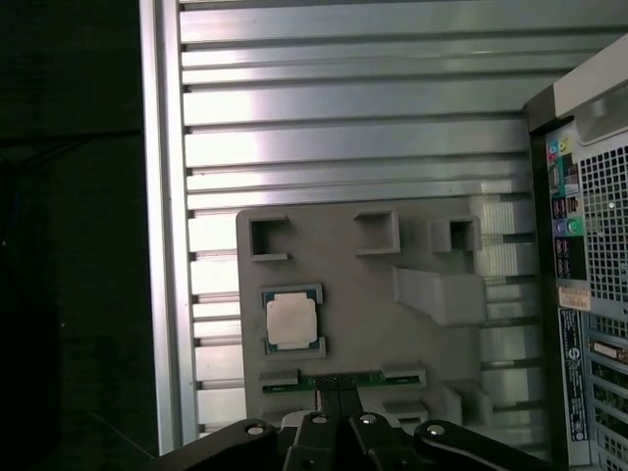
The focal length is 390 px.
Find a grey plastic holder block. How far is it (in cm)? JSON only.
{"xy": [452, 299], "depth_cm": 22.0}
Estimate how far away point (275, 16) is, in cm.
37.2
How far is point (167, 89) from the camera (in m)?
0.37
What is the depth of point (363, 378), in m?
0.34
